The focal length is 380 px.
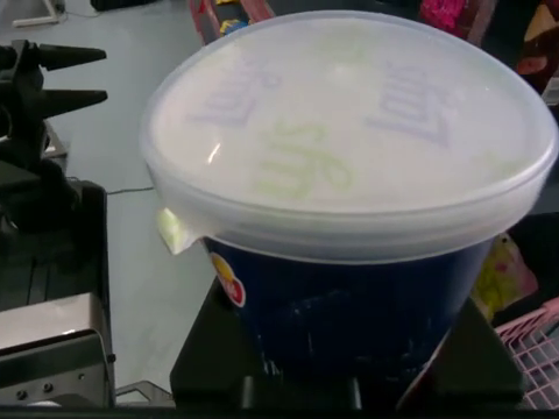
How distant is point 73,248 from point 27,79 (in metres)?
0.21

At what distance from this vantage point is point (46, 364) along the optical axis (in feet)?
1.36

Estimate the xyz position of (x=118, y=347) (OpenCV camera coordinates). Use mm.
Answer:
(-491, 421, 1173)

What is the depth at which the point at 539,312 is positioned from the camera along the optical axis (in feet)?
1.53

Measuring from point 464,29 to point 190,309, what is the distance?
1.13 m

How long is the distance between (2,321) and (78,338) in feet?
0.28

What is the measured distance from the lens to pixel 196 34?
7.793ft

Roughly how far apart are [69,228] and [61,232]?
0.035ft

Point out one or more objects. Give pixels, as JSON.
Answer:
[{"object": "lid", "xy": [347, 122]}]

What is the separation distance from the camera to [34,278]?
472 millimetres

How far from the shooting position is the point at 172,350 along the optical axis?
1.15 metres

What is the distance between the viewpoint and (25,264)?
484 mm

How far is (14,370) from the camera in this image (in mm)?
406

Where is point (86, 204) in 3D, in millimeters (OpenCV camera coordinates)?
(-278, -8, 558)

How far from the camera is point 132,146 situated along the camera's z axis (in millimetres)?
1765
